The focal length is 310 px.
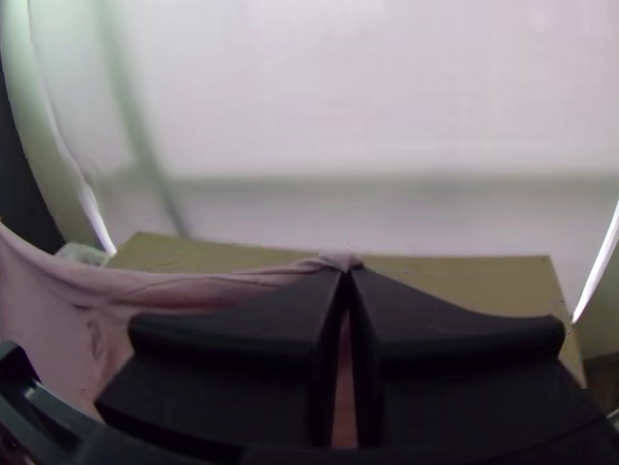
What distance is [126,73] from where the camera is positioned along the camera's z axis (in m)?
0.673

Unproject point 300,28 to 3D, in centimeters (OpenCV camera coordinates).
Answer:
(-2.8, -38.7, 49.9)

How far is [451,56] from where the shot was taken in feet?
1.476

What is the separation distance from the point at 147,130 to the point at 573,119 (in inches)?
42.46

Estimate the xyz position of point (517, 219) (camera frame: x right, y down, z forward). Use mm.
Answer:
(494, -19, 618)

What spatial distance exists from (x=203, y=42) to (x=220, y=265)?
53.1cm

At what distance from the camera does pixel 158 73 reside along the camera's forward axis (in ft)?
2.126

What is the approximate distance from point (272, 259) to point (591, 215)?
2.698 ft

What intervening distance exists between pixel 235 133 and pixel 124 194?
1.957 ft

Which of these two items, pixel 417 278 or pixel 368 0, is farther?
pixel 417 278

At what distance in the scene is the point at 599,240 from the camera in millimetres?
569

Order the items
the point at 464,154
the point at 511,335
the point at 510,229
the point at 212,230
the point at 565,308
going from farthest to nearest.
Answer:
the point at 212,230
the point at 510,229
the point at 464,154
the point at 565,308
the point at 511,335

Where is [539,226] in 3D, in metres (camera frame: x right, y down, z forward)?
(0.562, 0.003, 0.610)

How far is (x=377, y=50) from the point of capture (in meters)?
0.489

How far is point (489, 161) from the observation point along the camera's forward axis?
1.825ft

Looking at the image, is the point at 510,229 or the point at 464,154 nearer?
the point at 464,154

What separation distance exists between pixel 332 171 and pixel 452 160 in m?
0.266

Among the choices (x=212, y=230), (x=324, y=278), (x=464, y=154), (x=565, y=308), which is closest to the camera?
(x=324, y=278)

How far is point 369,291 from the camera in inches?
2.76

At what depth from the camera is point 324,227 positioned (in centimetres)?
79.6

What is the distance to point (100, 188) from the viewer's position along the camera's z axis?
101.9 cm

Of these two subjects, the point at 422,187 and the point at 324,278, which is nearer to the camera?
the point at 324,278

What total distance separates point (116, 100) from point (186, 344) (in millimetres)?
988
